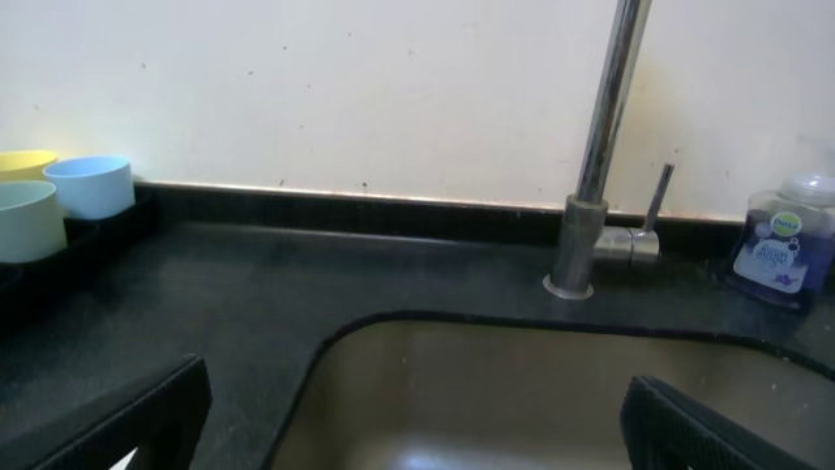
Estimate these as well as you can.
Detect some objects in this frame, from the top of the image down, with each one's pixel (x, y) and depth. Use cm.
light blue cup: [98, 187]; 43.9 cm
pale green cup: [31, 227]; 37.2 cm
metal faucet: [583, 239]; 40.7 cm
purple soap bottle: [783, 255]; 42.4 cm
black tray: [26, 289]; 35.1 cm
brown sink: [393, 394]; 32.9 cm

